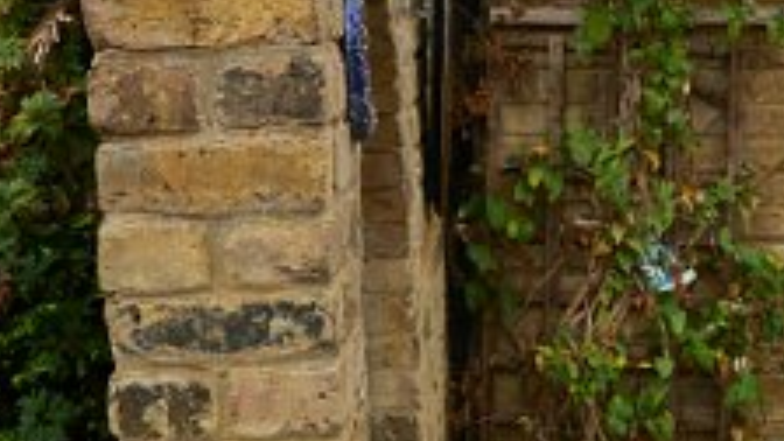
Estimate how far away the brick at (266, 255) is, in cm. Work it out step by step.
Endpoints: (212, 254), (334, 247)
True size ≈ 12.0 cm
Apparent size = √((334 − 212)² + (254 − 247)²) = 122 px
Focal length ≈ 2270 px
Depth = focal length × true size ÷ apparent size = 2270 × 12.0 ÷ 122 = 223.3 cm
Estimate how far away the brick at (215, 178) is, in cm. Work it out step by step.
Endpoints: (96, 180), (334, 169)
True size ≈ 22.6 cm
Apparent size = √((334 − 96)² + (180 − 169)²) = 238 px
Depth = focal length × true size ÷ apparent size = 2270 × 22.6 ÷ 238 = 215.6 cm
